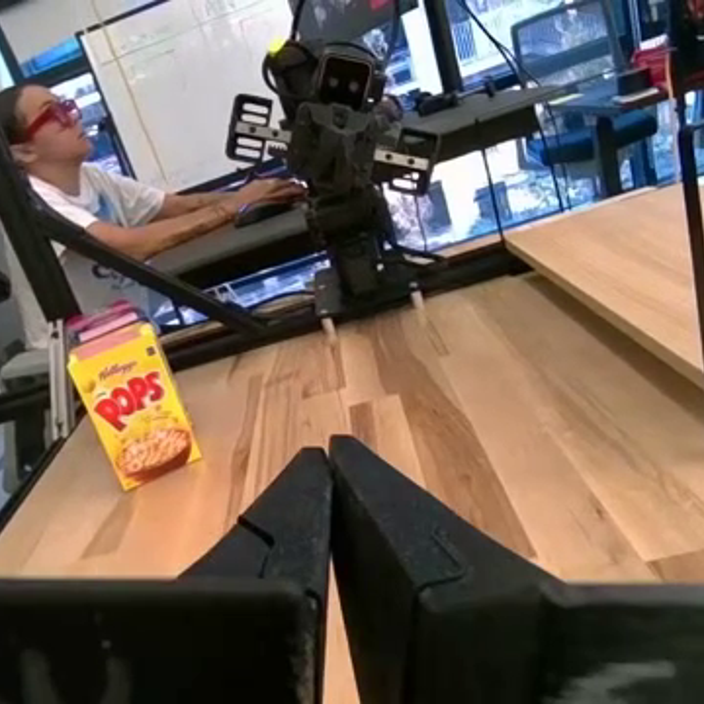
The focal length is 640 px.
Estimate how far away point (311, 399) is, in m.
0.594
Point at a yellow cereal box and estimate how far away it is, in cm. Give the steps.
Position in the image: (118, 364)
Opposite edges: (104, 334), (161, 472)
Apparent size = √((161 - 104)² + (472 - 334)²) = 149 px
Real size ≈ 12.7 cm
Depth = focal length × real size / apparent size = 640 × 12.7 / 149 = 54.6 cm
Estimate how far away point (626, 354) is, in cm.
48.0
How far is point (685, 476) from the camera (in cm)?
34.4
